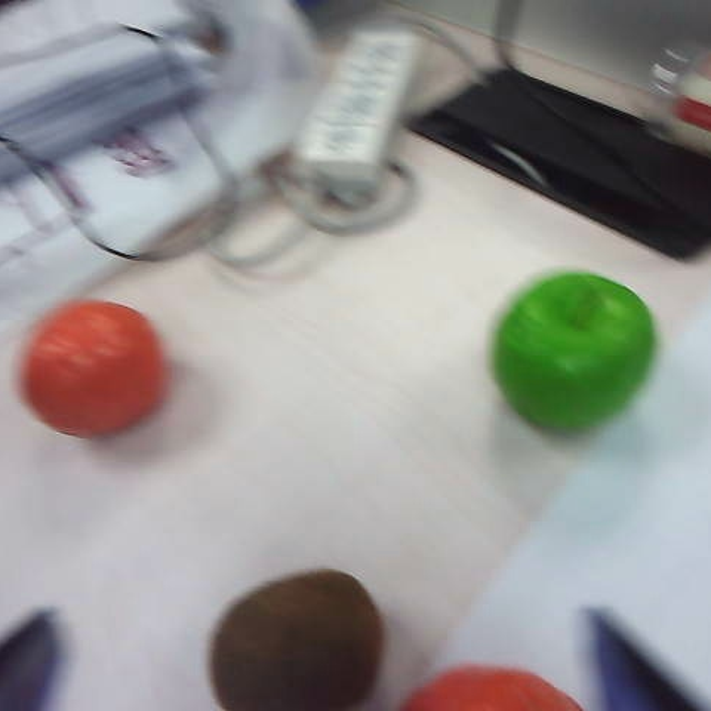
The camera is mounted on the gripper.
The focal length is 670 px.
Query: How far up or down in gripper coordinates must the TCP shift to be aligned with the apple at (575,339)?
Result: The gripper should go 7.5cm down.
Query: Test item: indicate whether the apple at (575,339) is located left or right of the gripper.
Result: The apple at (575,339)? right.
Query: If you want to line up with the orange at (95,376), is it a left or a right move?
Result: Confirmed: left.
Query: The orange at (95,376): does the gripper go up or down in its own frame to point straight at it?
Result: Go down.
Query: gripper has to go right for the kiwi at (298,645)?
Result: No.
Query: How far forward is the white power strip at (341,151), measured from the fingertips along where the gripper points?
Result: Approximately 41.7cm.
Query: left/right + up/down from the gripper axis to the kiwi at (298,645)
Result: The gripper should go 2.6cm left and 15.0cm down.
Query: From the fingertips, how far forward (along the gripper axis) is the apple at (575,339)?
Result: 20.7cm in the pointing direction.
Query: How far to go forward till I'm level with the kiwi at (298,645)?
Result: About 10.0cm along the axis.
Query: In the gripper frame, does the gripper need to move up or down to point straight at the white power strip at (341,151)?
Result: You'd move down.
